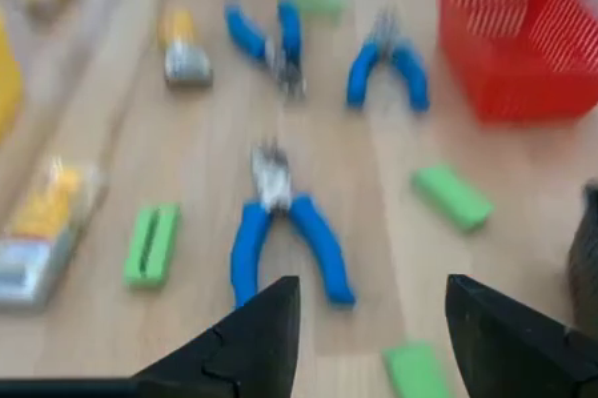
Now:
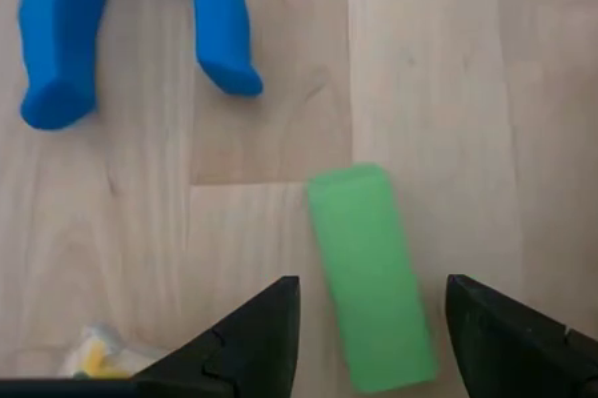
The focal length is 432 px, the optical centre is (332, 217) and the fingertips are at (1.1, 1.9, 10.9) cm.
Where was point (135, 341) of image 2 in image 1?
out of view
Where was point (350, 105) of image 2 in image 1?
[401, 306]
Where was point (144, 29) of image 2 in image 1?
[282, 266]
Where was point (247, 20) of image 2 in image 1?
[342, 260]
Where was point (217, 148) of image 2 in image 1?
[330, 335]
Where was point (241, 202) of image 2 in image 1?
[346, 367]
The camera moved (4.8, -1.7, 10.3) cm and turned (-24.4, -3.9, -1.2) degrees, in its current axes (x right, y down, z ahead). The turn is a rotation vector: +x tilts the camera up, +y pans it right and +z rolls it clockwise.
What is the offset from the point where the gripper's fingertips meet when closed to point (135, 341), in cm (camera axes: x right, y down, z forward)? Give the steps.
Same point in image 1: out of view, so can't triangulate
Estimated depth ~ 11.7 cm
Right of the camera = (x - centre x) * depth / focal length = (135 - 332) * 11.7 / 432 = -5.3 cm
Down from the camera = (y - centre y) * depth / focal length = (341 - 217) * 11.7 / 432 = 3.4 cm
From the fingertips = (right, down, depth) - fingertips = (-5.3, 3.4, 11.7) - (1.1, 1.9, 10.9) = (-6.4, 1.5, 0.8) cm
Between the fingers? no
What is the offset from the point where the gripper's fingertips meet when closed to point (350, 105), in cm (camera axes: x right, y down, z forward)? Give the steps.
Same point in image 1: (401, 306)
Lens distortion: small
Without the rotation = (401, 306) rotated by (24.4, 3.9, 1.2) degrees = (432, 121)
Shift in x = 432 - 350 = 82 px
Pixels from centre = 432 - 332 = 100 px
Depth = (focal length * move right - pixels from centre * move ahead) / shift = (432 * 4.8 - 100 * 10.3) / 82 = (2073.6 - 1030) / 82 = 1043.6 / 82 = 12.7 cm
Right of the camera = (x - centre x) * depth / focal length = (350 - 332) * 12.7 / 432 = 0.5 cm
Down from the camera = (y - centre y) * depth / focal length = (105 - 217) * 12.7 / 432 = -3.3 cm
From the fingertips = (right, down, depth) - fingertips = (0.5, -3.3, 12.7) - (1.1, 1.9, 10.9) = (-0.6, -5.2, 1.8) cm
Between the fingers? no
